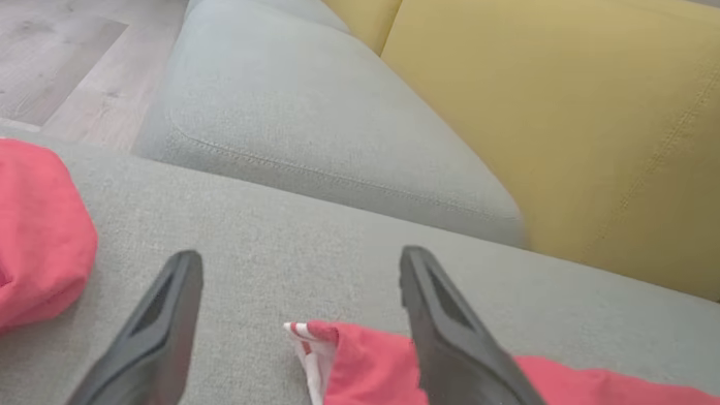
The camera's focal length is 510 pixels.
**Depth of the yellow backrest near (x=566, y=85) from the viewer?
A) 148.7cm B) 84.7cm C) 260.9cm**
B)

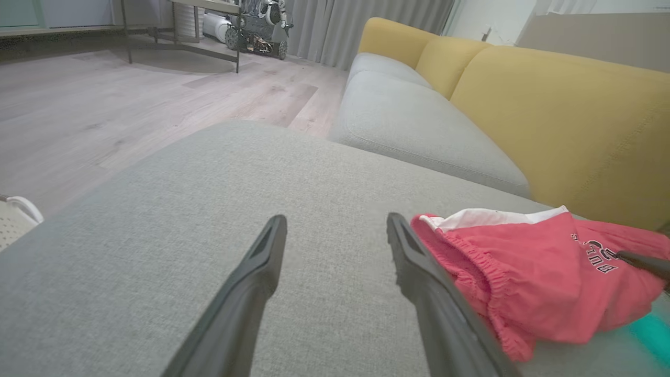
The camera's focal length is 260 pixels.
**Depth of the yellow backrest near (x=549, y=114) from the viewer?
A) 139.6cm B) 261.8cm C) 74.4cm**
C)

